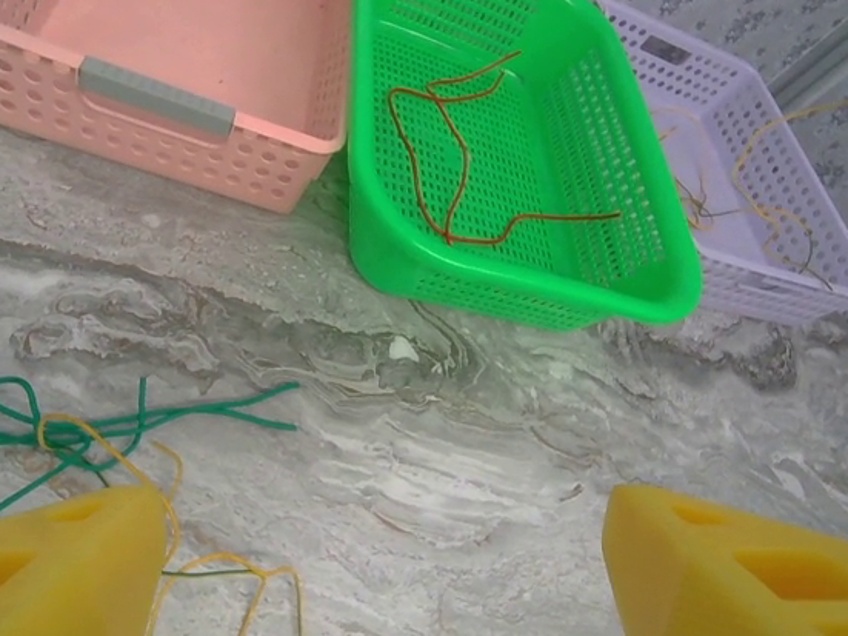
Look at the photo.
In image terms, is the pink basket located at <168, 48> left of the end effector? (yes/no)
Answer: yes
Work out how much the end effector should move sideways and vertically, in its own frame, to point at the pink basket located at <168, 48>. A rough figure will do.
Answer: left 16 cm / up 4 cm
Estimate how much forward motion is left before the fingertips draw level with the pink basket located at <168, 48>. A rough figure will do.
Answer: 41 cm
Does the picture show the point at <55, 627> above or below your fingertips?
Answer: below
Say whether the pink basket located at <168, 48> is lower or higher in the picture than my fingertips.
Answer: higher
